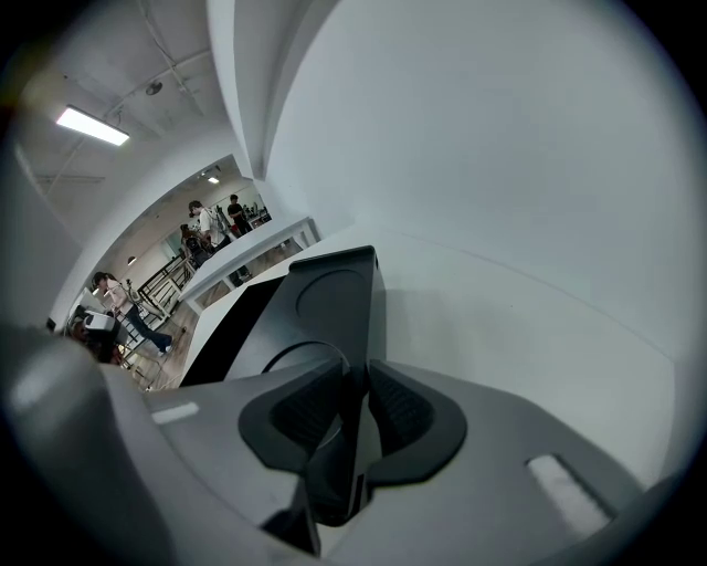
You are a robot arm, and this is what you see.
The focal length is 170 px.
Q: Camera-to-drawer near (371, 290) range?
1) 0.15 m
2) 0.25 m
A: 1
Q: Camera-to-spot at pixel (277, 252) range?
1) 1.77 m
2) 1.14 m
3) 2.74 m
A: 3
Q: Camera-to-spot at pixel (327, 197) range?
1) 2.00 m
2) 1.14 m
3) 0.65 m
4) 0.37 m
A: 3
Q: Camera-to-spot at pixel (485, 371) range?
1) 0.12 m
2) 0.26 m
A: 1
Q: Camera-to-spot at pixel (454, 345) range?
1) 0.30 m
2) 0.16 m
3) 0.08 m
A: 2
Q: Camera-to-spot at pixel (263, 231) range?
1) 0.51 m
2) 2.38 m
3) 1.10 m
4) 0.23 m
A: 3
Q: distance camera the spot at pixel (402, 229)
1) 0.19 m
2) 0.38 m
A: 2
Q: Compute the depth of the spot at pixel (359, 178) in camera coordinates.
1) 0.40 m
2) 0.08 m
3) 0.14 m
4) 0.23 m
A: 1
